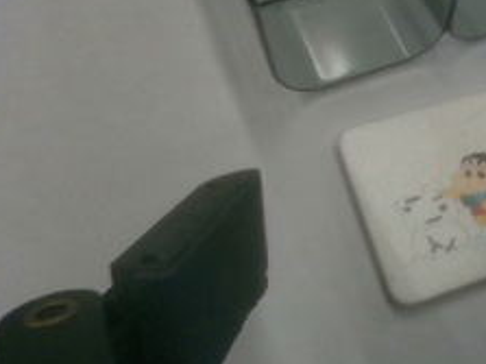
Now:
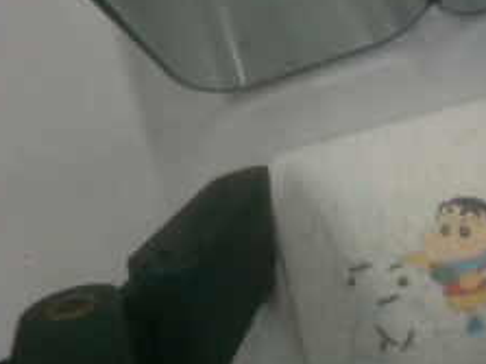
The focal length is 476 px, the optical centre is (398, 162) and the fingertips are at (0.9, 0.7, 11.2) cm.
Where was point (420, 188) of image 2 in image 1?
[448, 148]
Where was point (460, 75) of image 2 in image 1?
[467, 79]
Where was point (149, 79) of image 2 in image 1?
[244, 84]
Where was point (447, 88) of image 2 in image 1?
[458, 87]
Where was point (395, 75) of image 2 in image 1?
[421, 80]
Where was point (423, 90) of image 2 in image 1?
[442, 89]
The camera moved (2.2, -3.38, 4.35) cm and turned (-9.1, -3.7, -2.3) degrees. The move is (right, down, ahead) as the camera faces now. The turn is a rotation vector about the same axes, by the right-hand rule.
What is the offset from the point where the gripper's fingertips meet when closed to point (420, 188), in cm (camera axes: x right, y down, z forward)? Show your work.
Match in image 1: (448, 148)
Lens distortion: small
With the camera's turn undone = (448, 148) rotated by (9.1, 3.7, 2.3) degrees = (483, 74)
Shift in y = 74 − 188 = -114 px
Pixels from centre = 74 − 162 = -88 px
Depth = (focal length × move down − pixels from centre × move ahead) / shift = (476 × (-3.38) − (-88) × 4.35) / (-114) = (-1608.88 − (-382.8)) / (-114) = -1226.08 / (-114) = 10.8 cm
Right of the camera = (x − centre x) × depth / focal length = (420 − 398) × 10.8 / 476 = 0.5 cm
Down from the camera = (y − centre y) × depth / focal length = (188 − 162) × 10.8 / 476 = 0.6 cm
From the fingertips = (right, down, depth) − fingertips = (0.5, 0.6, 10.8) − (0.9, 0.7, 11.2) = (-0.4, -0.1, -0.4) cm
Would closing now pinch that exact spot? yes
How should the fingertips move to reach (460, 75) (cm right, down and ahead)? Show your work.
Match in image 1: (467, 79)
Lens distortion: small
With the camera's turn undone = (467, 79) rotated by (9.1, 3.7, 2.3) degrees = (507, 0)
Shift in y = 0 − 75 = -75 px
Pixels from centre = 0 − 162 = -162 px
Depth = (focal length × move down − pixels from centre × move ahead) / shift = (476 × (-3.38) − (-162) × 4.35) / (-75) = (-1608.88 − (-704.7)) / (-75) = -904.18 / (-75) = 12.1 cm
Right of the camera = (x − centre x) × depth / focal length = (460 − 398) × 12.1 / 476 = 1.6 cm
Down from the camera = (y − centre y) × depth / focal length = (75 − 162) × 12.1 / 476 = -2.2 cm
From the fingertips = (right, down, depth) − fingertips = (1.6, -2.2, 12.1) − (0.9, 0.7, 11.2) = (0.7, -2.9, 0.9) cm
Would closing now pinch that exact spot? no
